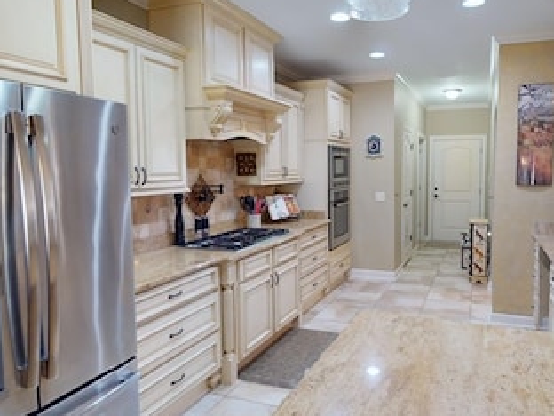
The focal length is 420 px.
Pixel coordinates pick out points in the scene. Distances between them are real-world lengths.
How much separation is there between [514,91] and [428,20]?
113 centimetres

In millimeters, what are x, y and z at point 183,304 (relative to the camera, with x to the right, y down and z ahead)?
(-514, 565, 2610)

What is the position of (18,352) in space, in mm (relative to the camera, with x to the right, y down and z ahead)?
(-800, 459, 1505)

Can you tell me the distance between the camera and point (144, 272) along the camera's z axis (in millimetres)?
2521

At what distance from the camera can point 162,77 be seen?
2856 mm

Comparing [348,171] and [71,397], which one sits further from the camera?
[348,171]

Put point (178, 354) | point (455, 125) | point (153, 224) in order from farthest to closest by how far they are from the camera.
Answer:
point (455, 125) → point (153, 224) → point (178, 354)

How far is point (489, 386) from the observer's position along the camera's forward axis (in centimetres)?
102

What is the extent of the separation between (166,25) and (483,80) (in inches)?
169

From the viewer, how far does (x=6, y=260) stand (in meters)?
1.44

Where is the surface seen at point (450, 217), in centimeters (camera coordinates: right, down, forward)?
(348, 19, 787)

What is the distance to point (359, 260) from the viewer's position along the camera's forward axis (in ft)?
18.1

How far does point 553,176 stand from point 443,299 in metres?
1.85

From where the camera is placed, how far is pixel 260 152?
13.4ft

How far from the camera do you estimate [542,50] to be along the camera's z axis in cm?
341

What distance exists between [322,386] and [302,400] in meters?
0.08

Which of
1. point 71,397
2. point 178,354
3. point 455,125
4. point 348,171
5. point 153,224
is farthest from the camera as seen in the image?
point 455,125

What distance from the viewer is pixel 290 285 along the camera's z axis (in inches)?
150

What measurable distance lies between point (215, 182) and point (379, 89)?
264 cm

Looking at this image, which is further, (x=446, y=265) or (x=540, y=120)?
(x=446, y=265)

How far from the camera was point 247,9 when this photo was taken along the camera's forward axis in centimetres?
320

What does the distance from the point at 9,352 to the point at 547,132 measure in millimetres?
3995

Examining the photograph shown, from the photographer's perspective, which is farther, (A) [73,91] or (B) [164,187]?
(B) [164,187]
